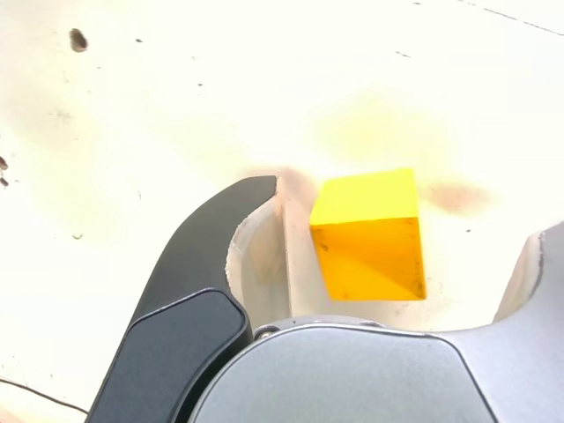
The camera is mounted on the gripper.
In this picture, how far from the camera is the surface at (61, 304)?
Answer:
299 millimetres
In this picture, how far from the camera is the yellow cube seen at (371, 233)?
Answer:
128 millimetres
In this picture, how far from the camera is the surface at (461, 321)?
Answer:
187 millimetres
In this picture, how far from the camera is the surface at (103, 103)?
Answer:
177 millimetres
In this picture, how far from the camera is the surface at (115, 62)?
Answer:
163 millimetres
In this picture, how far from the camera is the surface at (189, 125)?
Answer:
170 millimetres
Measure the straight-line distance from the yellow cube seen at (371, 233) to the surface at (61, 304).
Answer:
293 millimetres
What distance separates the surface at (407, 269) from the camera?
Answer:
131 millimetres
